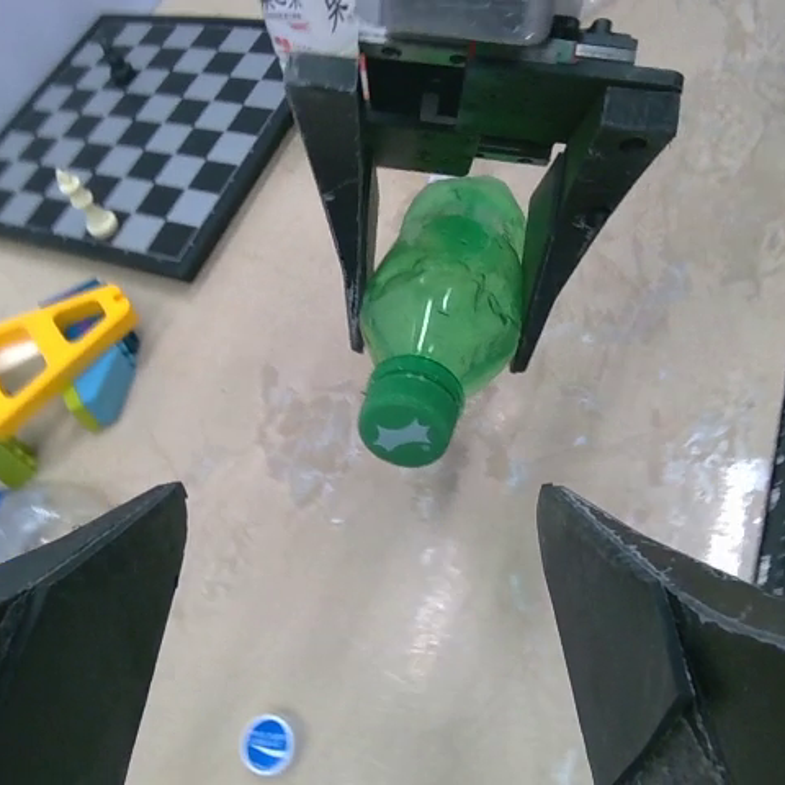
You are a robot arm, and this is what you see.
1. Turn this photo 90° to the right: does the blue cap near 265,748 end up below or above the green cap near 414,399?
above
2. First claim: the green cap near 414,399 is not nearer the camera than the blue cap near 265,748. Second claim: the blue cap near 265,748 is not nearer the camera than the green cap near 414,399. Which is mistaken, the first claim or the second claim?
the first claim
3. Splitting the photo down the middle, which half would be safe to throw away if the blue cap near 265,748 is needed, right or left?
right
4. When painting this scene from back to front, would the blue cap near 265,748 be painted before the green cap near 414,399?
yes
